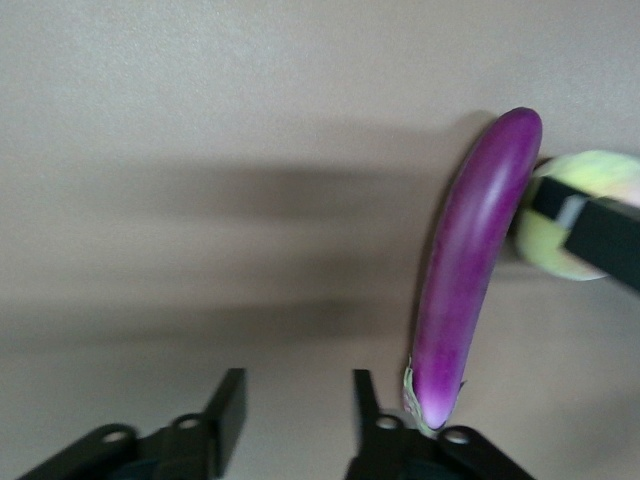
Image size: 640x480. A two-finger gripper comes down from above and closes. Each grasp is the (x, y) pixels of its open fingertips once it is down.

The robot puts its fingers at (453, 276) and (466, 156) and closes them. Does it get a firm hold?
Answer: No

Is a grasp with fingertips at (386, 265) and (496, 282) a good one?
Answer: Yes

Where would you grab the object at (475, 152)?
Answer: [[391, 255], [500, 267]]

